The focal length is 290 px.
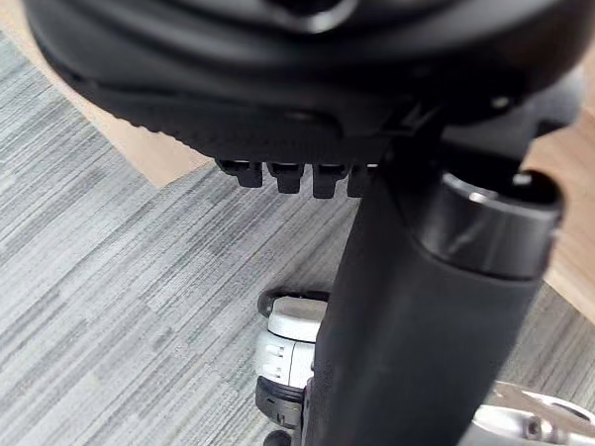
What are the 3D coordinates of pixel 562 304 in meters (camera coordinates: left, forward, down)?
(-0.581, 0.606, 0.178)

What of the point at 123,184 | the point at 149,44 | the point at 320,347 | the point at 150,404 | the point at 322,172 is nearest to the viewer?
the point at 149,44

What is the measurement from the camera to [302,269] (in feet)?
2.00

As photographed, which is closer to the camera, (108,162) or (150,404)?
(150,404)

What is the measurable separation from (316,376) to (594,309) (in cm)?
80.3

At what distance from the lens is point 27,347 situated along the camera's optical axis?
1.849 feet

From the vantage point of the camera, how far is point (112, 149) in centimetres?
65.7

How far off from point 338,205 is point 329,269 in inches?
5.60

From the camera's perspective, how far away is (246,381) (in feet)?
1.84

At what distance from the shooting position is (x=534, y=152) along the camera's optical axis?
1.981ft

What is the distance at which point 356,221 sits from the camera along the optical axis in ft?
0.21

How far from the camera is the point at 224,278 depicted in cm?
60.2

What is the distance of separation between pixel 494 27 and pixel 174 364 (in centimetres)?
65.7

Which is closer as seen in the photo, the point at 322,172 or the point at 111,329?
the point at 322,172

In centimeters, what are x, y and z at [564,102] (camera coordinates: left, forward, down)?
(-4.2, 4.4, -1.9)

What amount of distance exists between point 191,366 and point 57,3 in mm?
631

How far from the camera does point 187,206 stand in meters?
0.63

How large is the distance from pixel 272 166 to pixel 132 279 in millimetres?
589

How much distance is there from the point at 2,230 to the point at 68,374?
319 mm

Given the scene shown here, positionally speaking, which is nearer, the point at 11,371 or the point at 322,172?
the point at 322,172

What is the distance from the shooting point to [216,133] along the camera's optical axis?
0.188 ft

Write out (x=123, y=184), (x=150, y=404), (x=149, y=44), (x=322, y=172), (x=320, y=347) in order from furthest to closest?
(x=123, y=184), (x=150, y=404), (x=322, y=172), (x=320, y=347), (x=149, y=44)

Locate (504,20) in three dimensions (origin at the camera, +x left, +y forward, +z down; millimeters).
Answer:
(-26, 36, -25)
